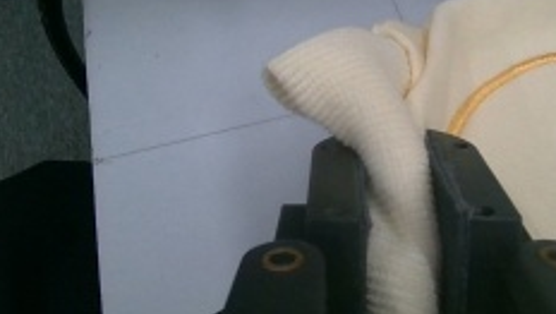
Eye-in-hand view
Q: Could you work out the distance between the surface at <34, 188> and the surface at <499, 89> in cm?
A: Approx. 22.6 cm.
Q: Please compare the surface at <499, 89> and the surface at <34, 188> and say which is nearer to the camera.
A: The surface at <499, 89>.
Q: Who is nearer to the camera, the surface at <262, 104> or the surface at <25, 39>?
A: The surface at <262, 104>.
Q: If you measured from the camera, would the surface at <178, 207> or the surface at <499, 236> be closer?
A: The surface at <499, 236>.
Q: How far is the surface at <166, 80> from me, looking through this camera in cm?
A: Approx. 17.6 cm.
